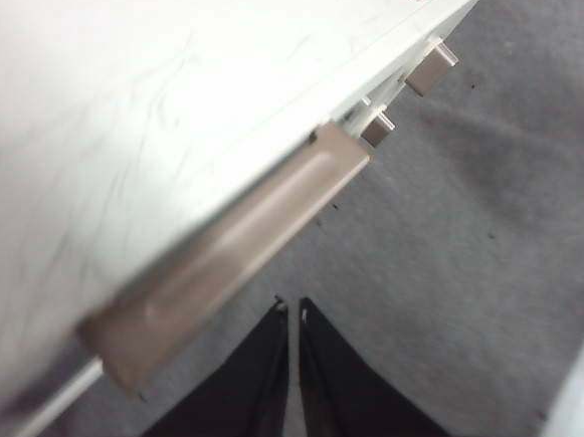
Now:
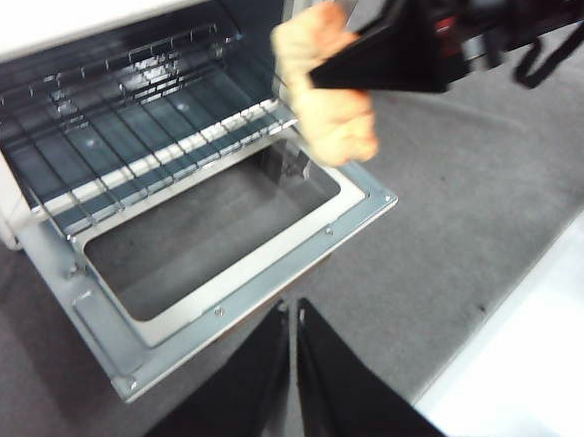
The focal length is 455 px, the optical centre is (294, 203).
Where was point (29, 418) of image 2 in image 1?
out of view
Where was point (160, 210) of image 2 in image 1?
hidden
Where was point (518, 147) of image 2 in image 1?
[564, 181]
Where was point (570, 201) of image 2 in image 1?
out of view
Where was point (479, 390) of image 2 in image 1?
out of view
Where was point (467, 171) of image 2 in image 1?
[516, 222]
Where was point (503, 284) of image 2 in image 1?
[558, 376]
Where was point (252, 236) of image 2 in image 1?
hidden
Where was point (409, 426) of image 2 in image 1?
on the gripper
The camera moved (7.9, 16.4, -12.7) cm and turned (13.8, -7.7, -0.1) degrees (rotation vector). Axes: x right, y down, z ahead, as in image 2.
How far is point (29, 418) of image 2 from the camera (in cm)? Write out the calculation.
Match in image 1: out of view, so can't triangulate
Depth by eye ≈ 31.8 cm
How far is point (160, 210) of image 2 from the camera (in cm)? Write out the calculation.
Match in image 1: hidden, so can't triangulate
Depth by eye ≈ 43.8 cm
